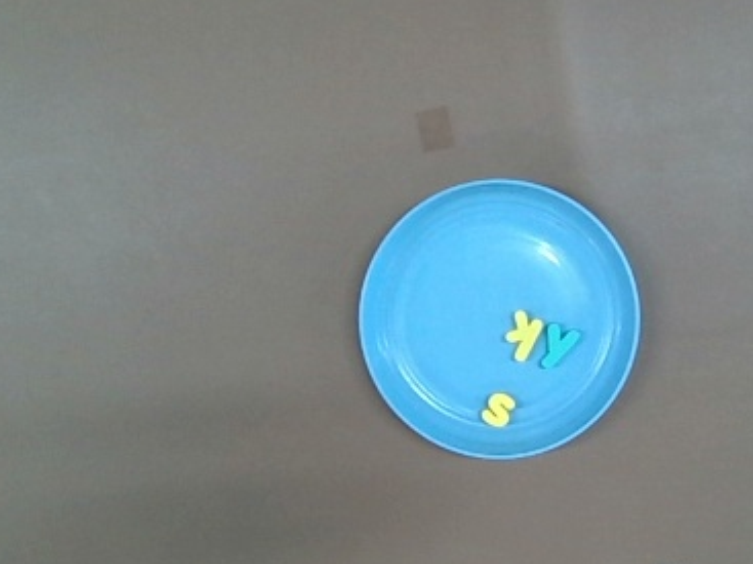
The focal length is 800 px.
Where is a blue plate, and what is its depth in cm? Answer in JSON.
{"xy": [489, 251], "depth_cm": 57.5}
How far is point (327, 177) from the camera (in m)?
0.583
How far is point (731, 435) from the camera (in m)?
0.586
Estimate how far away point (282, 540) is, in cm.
59.7
